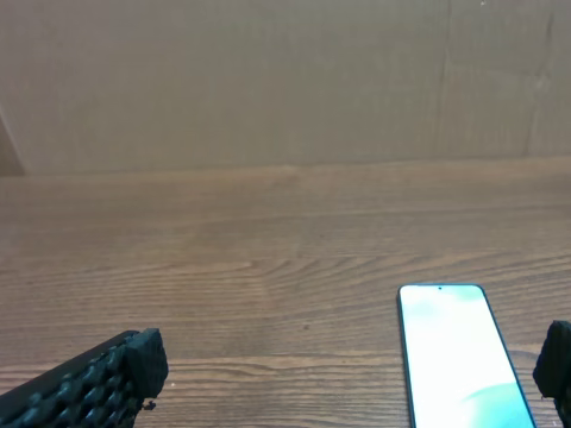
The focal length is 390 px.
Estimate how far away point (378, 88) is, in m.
0.57
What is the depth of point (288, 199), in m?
0.52
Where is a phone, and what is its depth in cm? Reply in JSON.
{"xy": [463, 385], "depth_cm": 26.9}
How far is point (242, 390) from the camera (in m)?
0.28
